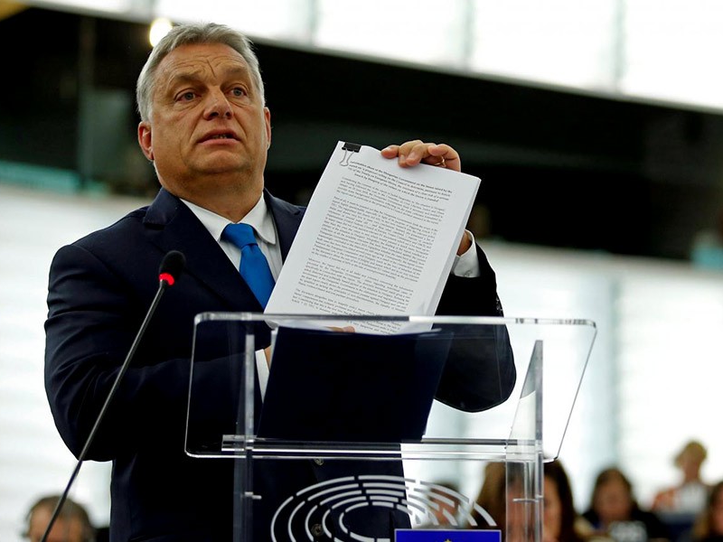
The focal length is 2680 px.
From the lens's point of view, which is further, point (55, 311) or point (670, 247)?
point (670, 247)

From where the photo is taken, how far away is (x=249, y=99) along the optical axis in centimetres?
518

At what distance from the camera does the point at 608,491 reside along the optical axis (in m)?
13.5

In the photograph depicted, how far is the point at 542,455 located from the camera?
3.93m

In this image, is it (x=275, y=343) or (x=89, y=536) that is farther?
(x=89, y=536)

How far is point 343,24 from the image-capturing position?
653 inches

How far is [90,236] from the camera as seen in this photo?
4.88m

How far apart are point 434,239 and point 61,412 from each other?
2.30ft

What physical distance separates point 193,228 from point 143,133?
50cm

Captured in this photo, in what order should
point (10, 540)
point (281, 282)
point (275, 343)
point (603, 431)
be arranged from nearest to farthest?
point (275, 343) → point (281, 282) → point (10, 540) → point (603, 431)

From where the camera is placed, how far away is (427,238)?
179 inches

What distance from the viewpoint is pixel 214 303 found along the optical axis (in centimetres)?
468

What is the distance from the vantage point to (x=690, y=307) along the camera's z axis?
61.1 ft

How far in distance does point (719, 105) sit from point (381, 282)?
14.6 metres

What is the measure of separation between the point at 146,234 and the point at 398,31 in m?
12.0

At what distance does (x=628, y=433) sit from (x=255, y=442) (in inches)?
546

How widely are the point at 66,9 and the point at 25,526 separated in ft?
17.8

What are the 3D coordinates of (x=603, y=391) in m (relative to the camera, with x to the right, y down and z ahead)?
(1.60, 0.80, 17.69)

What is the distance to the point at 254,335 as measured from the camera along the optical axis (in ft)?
12.7

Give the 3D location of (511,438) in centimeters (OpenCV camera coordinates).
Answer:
(22, 25, 397)

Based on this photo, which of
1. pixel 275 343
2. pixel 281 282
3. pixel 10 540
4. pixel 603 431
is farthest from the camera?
pixel 603 431

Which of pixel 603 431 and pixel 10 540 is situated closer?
pixel 10 540

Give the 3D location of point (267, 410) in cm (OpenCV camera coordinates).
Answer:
(-14, 20, 384)
